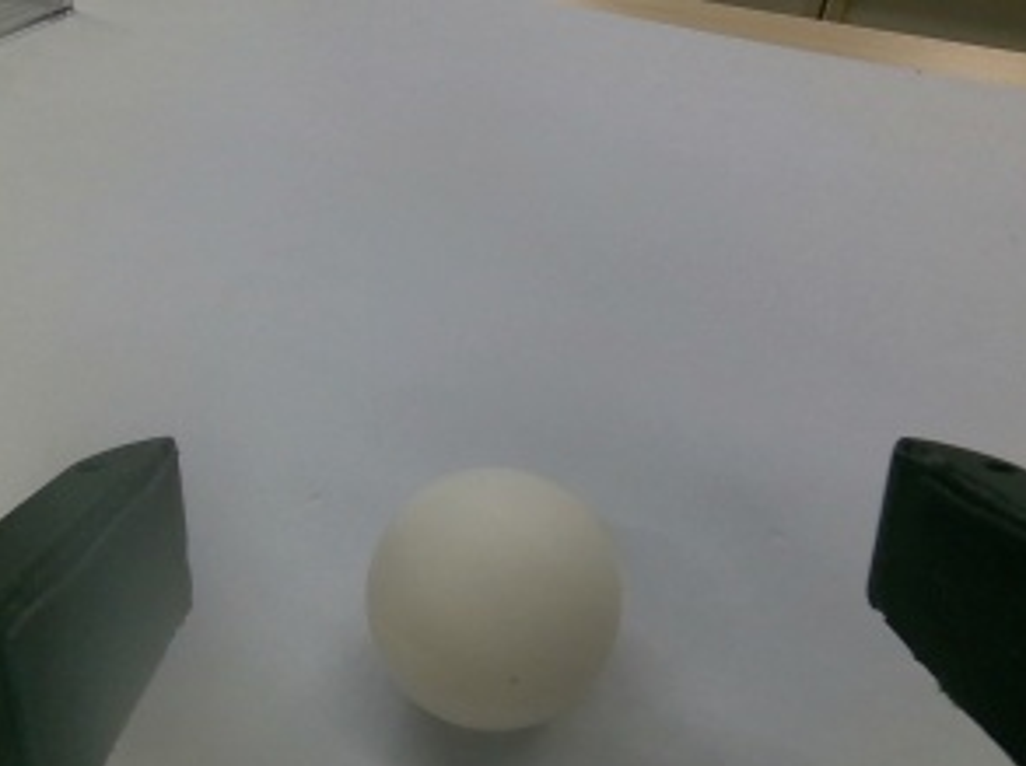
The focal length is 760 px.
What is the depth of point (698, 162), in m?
0.254
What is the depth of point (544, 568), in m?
0.110
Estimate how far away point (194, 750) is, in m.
0.126
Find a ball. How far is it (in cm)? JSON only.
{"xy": [498, 596], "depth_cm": 10.7}
